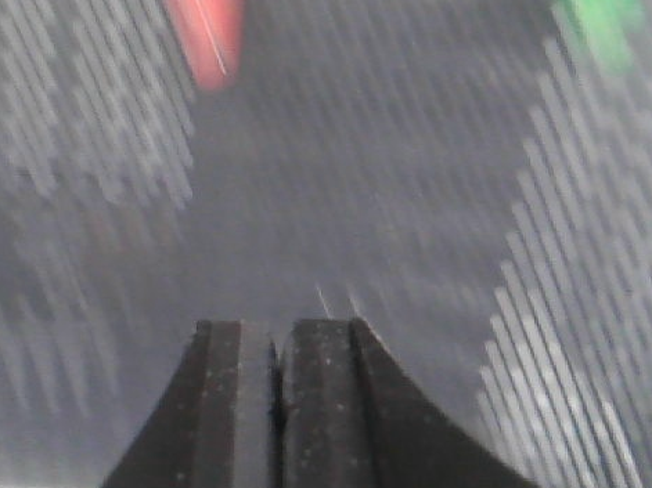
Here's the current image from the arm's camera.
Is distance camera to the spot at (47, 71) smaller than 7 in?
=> no
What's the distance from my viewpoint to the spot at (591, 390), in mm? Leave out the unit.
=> 375
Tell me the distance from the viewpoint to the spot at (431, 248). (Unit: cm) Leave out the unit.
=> 34.9
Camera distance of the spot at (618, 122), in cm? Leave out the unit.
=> 32.5
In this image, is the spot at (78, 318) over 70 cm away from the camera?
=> no
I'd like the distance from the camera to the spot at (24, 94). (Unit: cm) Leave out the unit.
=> 31.7
